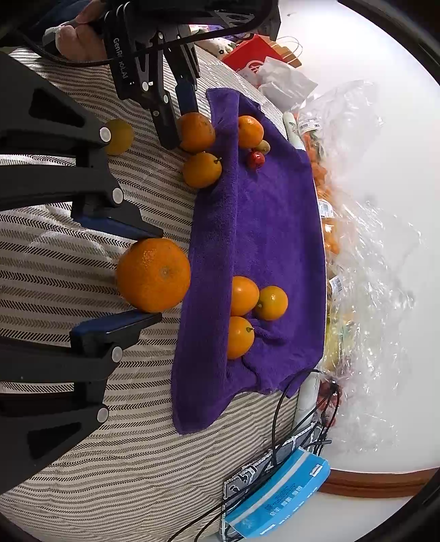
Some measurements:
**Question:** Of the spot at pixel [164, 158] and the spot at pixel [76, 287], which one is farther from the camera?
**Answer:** The spot at pixel [164, 158].

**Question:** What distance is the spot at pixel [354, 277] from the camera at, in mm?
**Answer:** 318 mm.

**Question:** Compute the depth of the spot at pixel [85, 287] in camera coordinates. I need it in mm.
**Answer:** 111 mm.

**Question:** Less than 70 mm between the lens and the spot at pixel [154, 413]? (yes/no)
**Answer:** No.

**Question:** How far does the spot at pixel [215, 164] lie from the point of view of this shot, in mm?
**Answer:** 154 mm.

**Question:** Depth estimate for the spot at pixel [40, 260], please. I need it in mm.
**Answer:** 92 mm.

